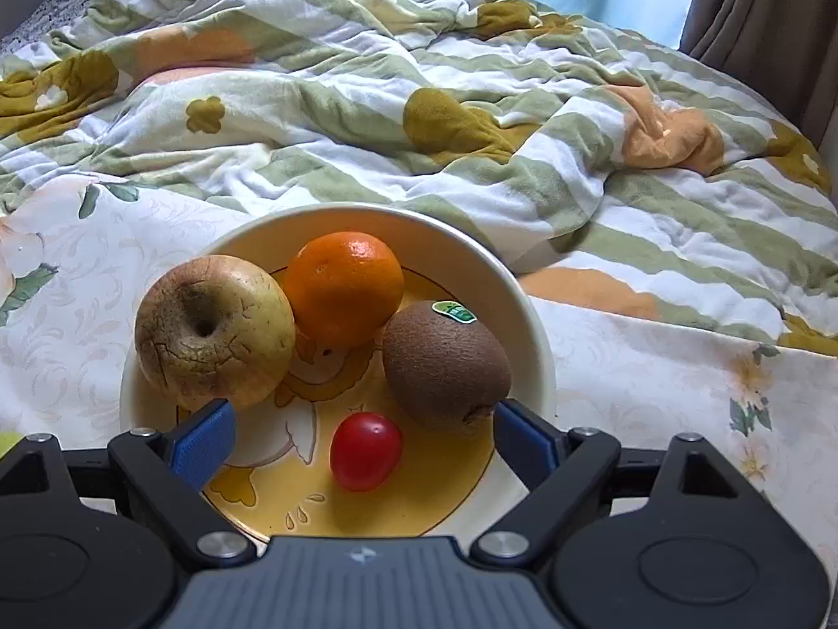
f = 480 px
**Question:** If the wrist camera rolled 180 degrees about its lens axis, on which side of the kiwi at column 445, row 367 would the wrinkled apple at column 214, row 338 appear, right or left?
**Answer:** right

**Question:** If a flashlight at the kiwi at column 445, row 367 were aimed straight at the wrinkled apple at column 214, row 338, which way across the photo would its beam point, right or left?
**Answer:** left

